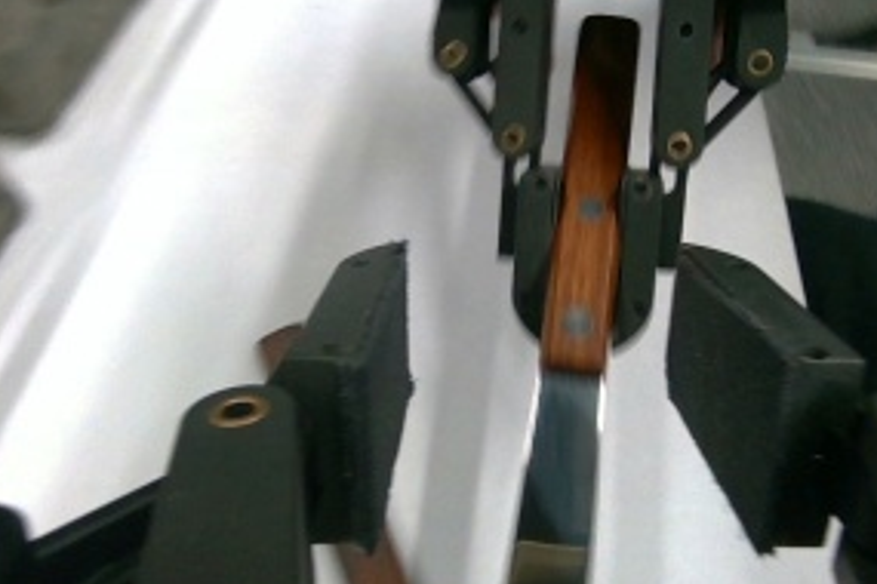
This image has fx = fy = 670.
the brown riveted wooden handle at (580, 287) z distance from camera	139 millimeters.
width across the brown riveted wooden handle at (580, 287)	12 millimeters.
